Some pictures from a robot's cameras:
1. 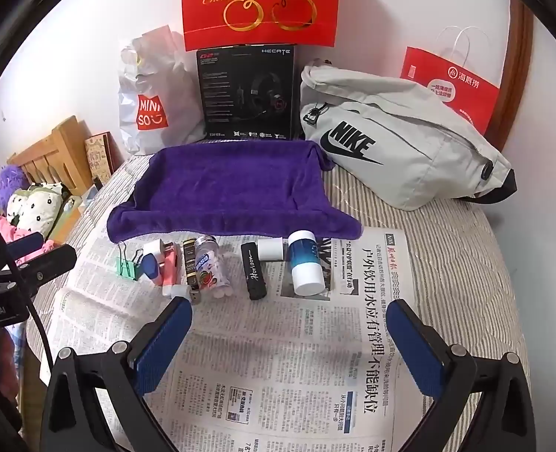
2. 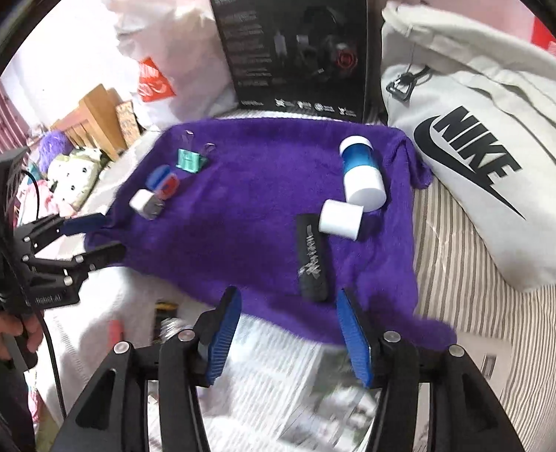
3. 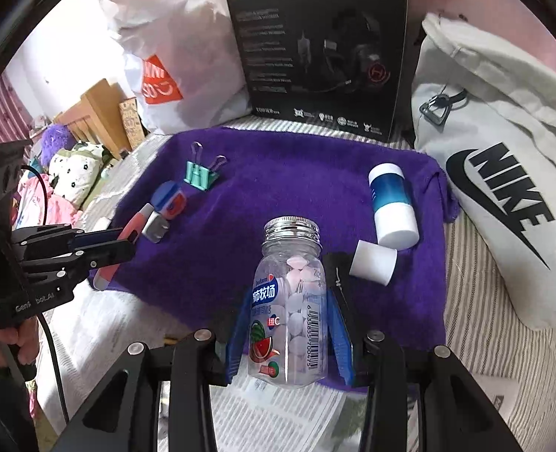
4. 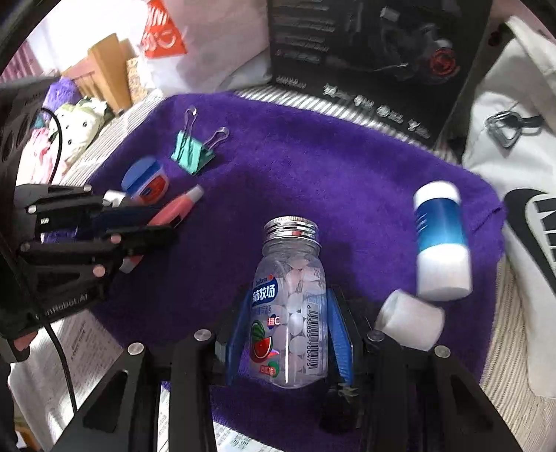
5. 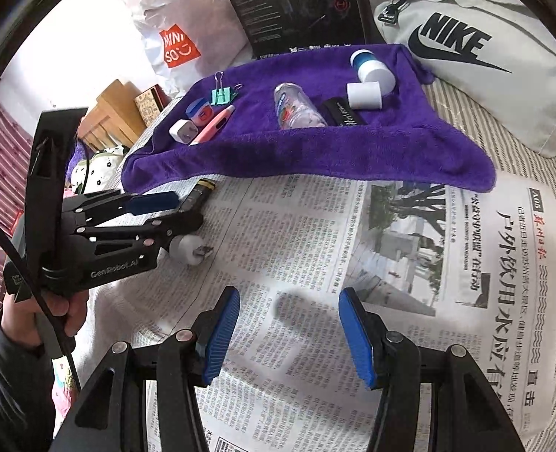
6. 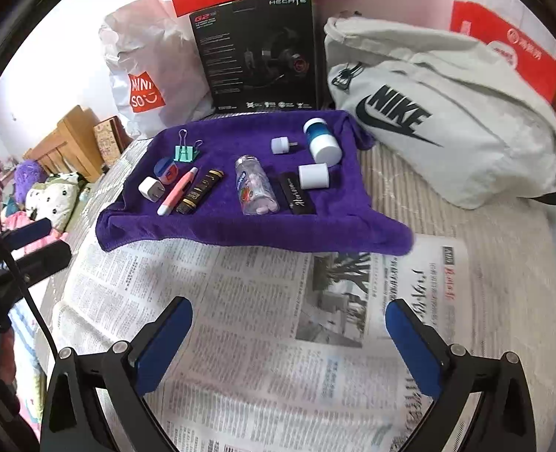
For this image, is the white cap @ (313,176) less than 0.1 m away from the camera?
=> Nope
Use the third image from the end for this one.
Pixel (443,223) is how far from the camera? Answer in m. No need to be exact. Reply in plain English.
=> Pixel (443,223) appears at a camera distance of 0.11 m.
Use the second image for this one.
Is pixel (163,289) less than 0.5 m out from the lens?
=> Yep
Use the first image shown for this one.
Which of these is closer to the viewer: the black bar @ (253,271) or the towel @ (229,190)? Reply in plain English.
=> Between the towel @ (229,190) and the black bar @ (253,271), the nearer to the camera turns out to be the black bar.
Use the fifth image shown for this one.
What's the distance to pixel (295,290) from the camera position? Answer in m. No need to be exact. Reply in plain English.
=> Pixel (295,290) lies at roughly 0.14 m from the camera.
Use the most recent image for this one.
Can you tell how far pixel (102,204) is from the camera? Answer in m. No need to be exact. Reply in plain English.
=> Pixel (102,204) sits 0.34 m from the camera.
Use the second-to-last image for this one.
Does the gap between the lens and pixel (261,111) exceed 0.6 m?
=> Nope
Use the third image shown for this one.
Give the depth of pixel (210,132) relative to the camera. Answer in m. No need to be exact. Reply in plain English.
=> Pixel (210,132) appears at a camera distance of 0.27 m.
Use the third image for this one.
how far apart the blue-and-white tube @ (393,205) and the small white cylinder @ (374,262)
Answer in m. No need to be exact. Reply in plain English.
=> In the real scene, the blue-and-white tube @ (393,205) and the small white cylinder @ (374,262) are separated by 0.05 m, point to point.
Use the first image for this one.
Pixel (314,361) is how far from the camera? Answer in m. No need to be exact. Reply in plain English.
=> From the lens, pixel (314,361) is about 0.20 m away.
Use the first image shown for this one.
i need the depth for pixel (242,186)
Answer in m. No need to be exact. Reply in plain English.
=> Pixel (242,186) sits 0.39 m from the camera.
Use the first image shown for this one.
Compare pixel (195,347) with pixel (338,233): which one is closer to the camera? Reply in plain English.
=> Between pixel (195,347) and pixel (338,233), the one closer to the camera is pixel (195,347).
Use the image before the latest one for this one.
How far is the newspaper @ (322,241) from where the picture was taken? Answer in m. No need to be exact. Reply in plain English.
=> From the lens, the newspaper @ (322,241) is about 0.15 m away.
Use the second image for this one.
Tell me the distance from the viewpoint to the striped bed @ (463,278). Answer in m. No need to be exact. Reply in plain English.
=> The striped bed @ (463,278) sits 0.15 m from the camera.
